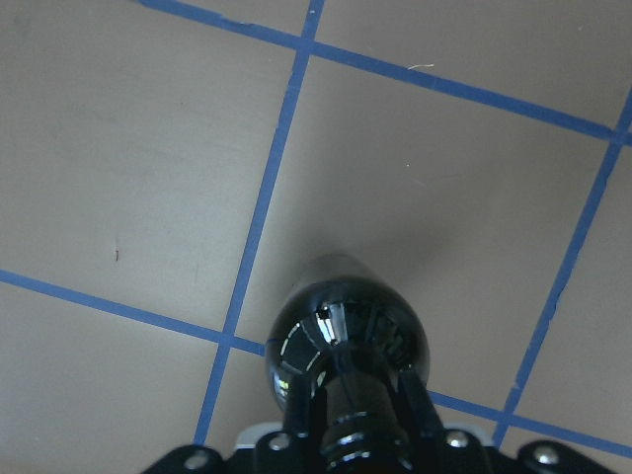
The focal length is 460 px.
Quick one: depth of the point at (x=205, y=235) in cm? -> 36.3 centimetres
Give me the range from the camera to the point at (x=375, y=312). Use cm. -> 19.5 centimetres
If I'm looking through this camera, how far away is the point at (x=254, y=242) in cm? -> 36.3 centimetres
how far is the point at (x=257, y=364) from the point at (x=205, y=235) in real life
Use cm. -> 11.5 centimetres
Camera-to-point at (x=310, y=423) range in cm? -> 13.1 centimetres
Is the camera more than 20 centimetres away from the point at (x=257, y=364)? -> yes
